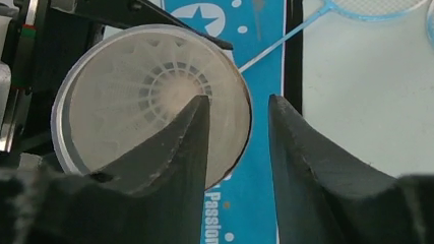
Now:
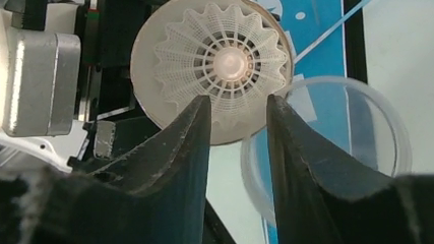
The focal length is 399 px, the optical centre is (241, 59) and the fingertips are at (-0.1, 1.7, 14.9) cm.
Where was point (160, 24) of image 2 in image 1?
[108, 56]
